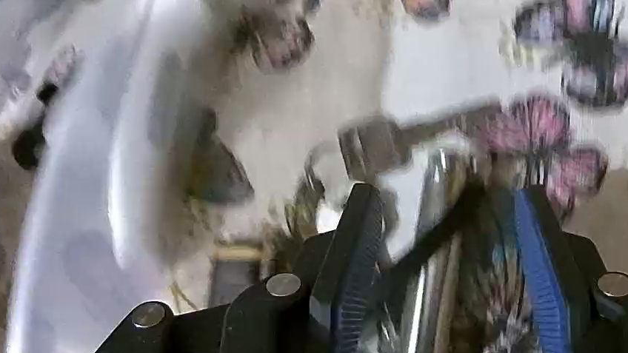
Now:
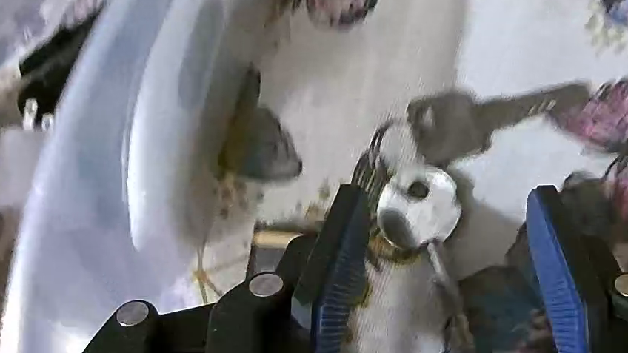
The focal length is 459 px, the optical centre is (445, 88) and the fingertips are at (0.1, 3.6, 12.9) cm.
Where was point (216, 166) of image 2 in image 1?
[183, 195]
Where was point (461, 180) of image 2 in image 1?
[386, 193]
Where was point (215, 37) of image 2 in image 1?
[177, 84]
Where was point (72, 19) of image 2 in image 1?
[55, 75]
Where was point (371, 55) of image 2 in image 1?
[308, 91]
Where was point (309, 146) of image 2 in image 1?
[258, 172]
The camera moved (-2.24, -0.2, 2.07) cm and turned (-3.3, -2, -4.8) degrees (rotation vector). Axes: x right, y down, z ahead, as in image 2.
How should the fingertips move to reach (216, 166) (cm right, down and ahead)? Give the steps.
Same point in image 1: (183, 195)
Lens distortion: too large to triangulate
Estimated depth ≈ 13.7 cm
Right of the camera ≈ -7.6 cm
Down from the camera ≈ 2.6 cm
From the fingertips = (right, down, depth) - fingertips = (-7.6, 2.6, 13.7) - (0.1, 3.6, 12.9) = (-7.7, -1.0, 0.8) cm
Would closing now pinch that exact spot? no
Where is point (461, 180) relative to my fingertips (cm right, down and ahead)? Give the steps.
Same point in image 1: (386, 193)
Lens distortion: small
With the camera's turn undone = (386, 193) rotated by (3.3, 2, 4.8) degrees = (395, 161)
Parallax in x = 395 - 461 = -66 px
Pixels from centre = 395 - 445 = -50 px
Depth = (focal length * move right - pixels from centre * move ahead) / parallax = (459 * (-2.24) - (-50) * 2.07) / (-66) = (-1028.16 - (-103.5)) / (-66) = -924.66 / (-66) = 14.0 cm
Right of the camera = (x - centre x) * depth / focal length = (461 - 445) * 14.0 / 459 = 0.5 cm
Down from the camera = (y - centre y) * depth / focal length = (180 - 88) * 14.0 / 459 = 2.8 cm
From the fingertips = (right, down, depth) - fingertips = (0.5, 2.8, 14.0) - (0.1, 3.6, 12.9) = (0.4, -0.8, 1.1) cm
Would closing now pinch that exact spot? maybe
